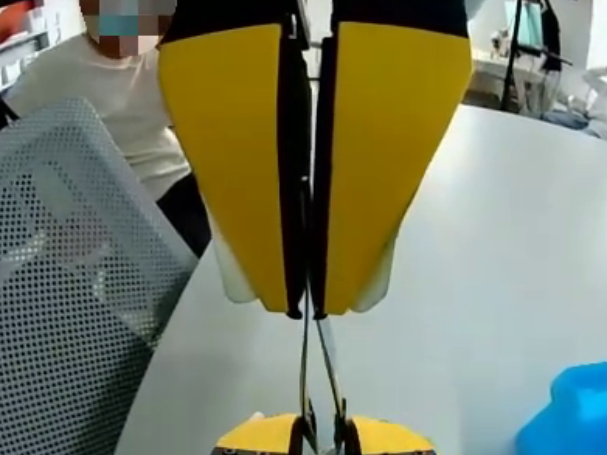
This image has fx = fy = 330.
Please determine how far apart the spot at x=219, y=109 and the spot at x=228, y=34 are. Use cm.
Roughly 1.2 cm in a straight line.
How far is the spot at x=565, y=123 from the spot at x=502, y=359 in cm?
I'd say 225.0 cm.
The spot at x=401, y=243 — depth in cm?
It's 23.7 cm away.
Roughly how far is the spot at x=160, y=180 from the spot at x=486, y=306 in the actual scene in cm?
Somewhere around 69.0 cm.
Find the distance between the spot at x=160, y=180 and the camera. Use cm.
69.0 cm from the camera.
